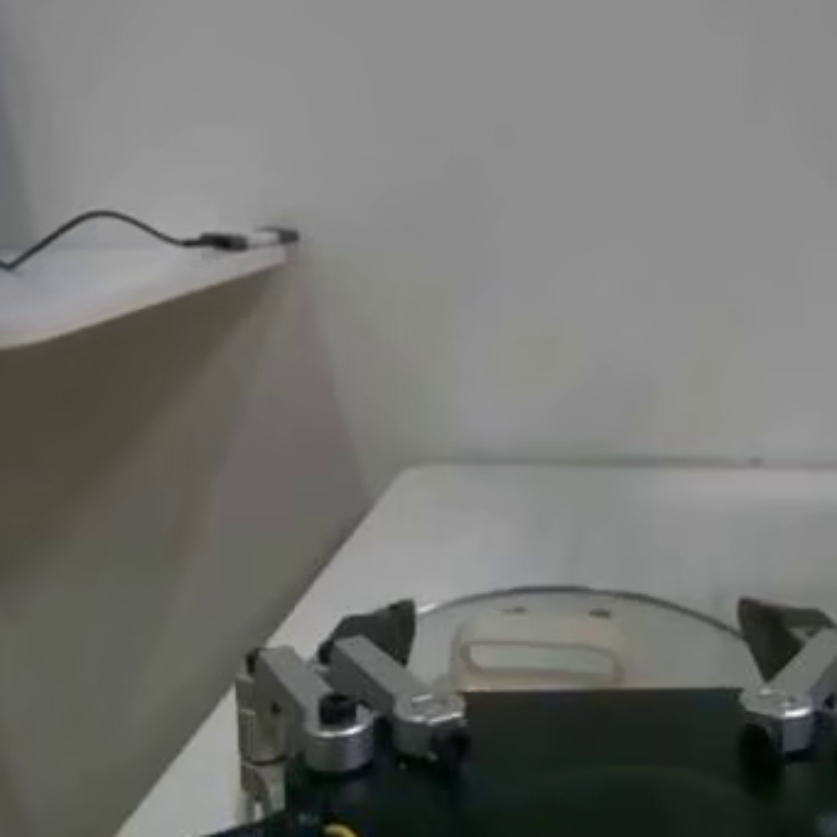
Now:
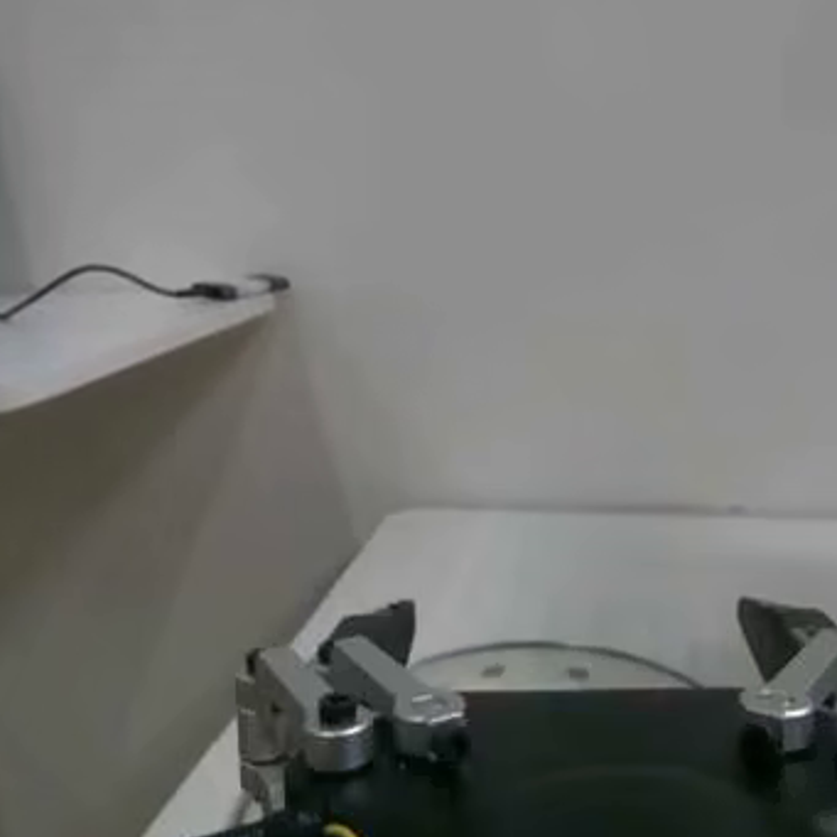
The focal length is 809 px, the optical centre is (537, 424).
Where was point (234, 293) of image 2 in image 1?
[244, 244]
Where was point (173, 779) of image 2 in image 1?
[186, 741]
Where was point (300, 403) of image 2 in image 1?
[310, 359]
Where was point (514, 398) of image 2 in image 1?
[527, 351]
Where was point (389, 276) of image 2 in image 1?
[399, 226]
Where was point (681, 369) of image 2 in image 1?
[697, 319]
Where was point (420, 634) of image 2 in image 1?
[437, 581]
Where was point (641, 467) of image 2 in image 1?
[657, 420]
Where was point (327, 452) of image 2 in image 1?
[338, 408]
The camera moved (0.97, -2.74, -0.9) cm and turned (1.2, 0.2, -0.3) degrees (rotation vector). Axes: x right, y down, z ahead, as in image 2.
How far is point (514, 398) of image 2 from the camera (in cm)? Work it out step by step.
In image 1: (527, 351)
Lens distortion: small
With the camera's turn undone = (527, 351) rotated by (-1.2, -0.2, 0.3) degrees = (525, 368)
Disparity in y = 368 − 398 = -30 px
Pixels from centre = 368 − 424 = -56 px
Depth = (focal length × move down − pixels from centre × move ahead) ÷ disparity = (809 × (-2.74) − (-56) × (-0.9)) ÷ (-30) = (-2216.66 − 50.4) ÷ (-30) = -2267.06 ÷ (-30) = 75.6 cm
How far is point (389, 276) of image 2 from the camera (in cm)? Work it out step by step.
In image 1: (399, 226)
Lens distortion: small
With the camera's turn undone = (399, 226) rotated by (-1.2, -0.2, 0.3) degrees = (398, 243)
Disparity in y = 243 − 276 = -33 px
Pixels from centre = 243 − 424 = -181 px
Depth = (focal length × move down − pixels from centre × move ahead) ÷ disparity = (809 × (-2.74) − (-181) × (-0.9)) ÷ (-33) = (-2216.66 − 162.9) ÷ (-33) = -2379.56 ÷ (-33) = 72.1 cm
